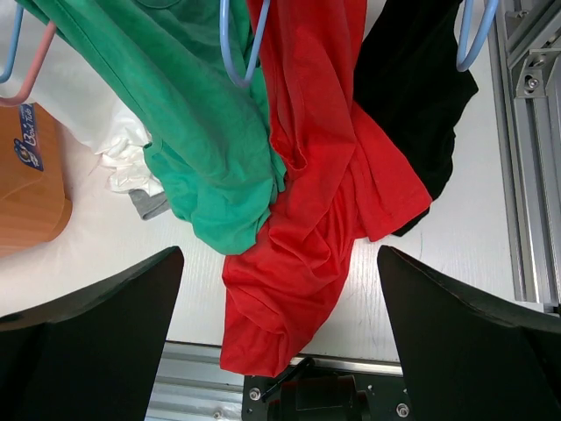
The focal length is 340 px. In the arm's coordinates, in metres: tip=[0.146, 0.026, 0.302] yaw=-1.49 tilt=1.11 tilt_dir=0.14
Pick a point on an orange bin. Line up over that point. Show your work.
Orange bin: at (36, 210)
Going straight down, the gripper lands at: (308, 278)
Offset right in the picture ≈ -0.339 m
Offset up in the picture ≈ 0.086 m
Picture right, in the arm's axes = (cos(yaw), sin(yaw)) = (cos(-1.49), sin(-1.49)) = (0.081, -0.997)
Picture up, in the arm's axes = (-sin(yaw), cos(yaw)) = (0.997, 0.081)
Move = offset right × picture right + offset up × picture up = -0.339 × (0.081, -0.997) + 0.086 × (0.997, 0.081) = (0.058, 0.345) m
New position = tip + move = (0.146, 0.026) + (0.058, 0.345) = (0.204, 0.371) m
Distance to move = √(0.058² + 0.345²) = 0.350 m
Lined up before moving (within 0.02 m)? 0.350 ≥ 0.02, so no
